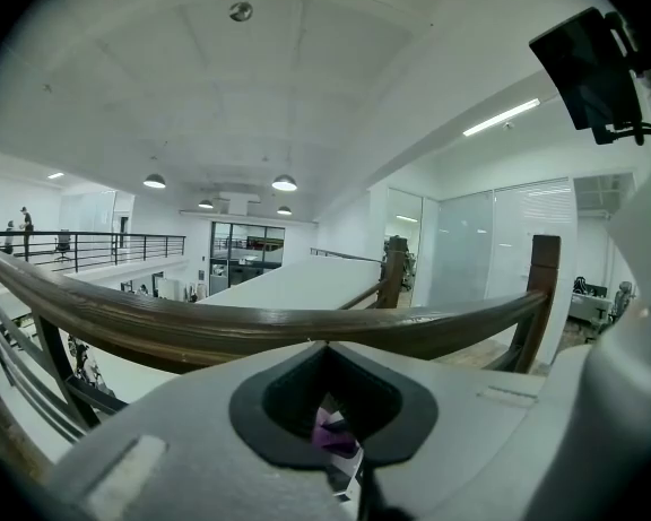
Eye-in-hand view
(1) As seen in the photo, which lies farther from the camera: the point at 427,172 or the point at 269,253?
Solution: The point at 269,253
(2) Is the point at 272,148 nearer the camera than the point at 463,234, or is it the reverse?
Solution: The point at 463,234
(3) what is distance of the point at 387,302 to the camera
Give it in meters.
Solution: 1.77 m
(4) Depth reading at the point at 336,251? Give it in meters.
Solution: 4.60 m
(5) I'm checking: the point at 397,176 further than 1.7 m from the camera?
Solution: Yes
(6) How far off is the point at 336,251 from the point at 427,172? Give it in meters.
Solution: 2.89 m
